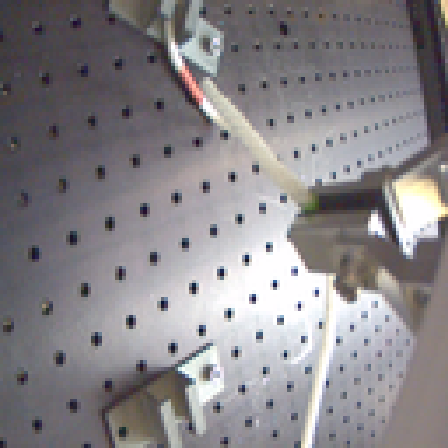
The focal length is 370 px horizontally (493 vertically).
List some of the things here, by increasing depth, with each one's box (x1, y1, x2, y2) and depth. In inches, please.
metal bracket: [105, 346, 224, 448]; 8.6 in
metal bracket: [108, 0, 224, 77]; 10.1 in

